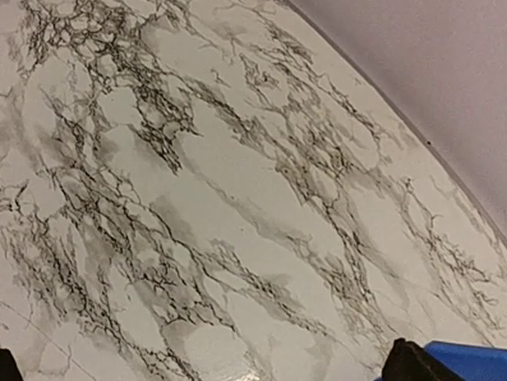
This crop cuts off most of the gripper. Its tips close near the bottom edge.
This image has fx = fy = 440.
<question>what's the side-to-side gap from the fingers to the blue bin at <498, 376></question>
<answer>right 18.8 centimetres</answer>
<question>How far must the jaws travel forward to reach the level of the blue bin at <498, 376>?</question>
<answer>about 6.5 centimetres</answer>
